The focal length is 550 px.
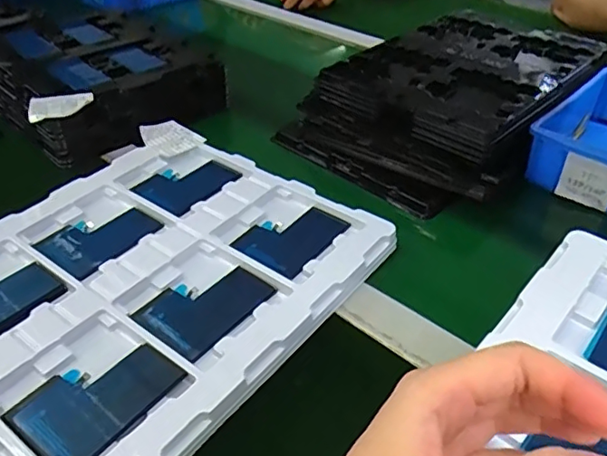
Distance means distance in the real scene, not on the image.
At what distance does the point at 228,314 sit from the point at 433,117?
289 millimetres

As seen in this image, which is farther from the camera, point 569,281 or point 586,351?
point 569,281

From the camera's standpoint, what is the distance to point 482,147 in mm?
523

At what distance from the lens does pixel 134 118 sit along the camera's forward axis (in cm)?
64.3

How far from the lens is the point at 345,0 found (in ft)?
3.541

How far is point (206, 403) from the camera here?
351 millimetres

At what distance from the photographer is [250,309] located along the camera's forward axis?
0.423m

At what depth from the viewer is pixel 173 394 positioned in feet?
1.181

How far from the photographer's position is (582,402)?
0.608ft

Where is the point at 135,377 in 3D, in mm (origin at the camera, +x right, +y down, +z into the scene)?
(-113, 101, 373)

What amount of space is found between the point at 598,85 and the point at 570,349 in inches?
17.81

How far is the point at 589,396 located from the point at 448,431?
0.048m

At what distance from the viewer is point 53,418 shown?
0.347 meters

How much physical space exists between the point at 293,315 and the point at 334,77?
32.8cm

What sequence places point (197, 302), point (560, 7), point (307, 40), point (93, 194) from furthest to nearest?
1. point (307, 40)
2. point (560, 7)
3. point (93, 194)
4. point (197, 302)

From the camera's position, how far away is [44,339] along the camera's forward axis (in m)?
0.397

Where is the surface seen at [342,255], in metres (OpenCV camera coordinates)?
(0.033, 0.023, 0.461)

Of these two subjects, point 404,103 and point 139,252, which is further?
point 404,103

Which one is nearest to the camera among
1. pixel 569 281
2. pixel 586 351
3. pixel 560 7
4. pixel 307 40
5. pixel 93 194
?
pixel 586 351

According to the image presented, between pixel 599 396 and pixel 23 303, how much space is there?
39.6 cm

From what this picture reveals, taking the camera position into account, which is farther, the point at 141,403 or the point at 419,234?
the point at 419,234

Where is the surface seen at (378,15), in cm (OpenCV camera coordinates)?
(14.8, -42.0, 109.8)

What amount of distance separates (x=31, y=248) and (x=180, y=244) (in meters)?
0.131
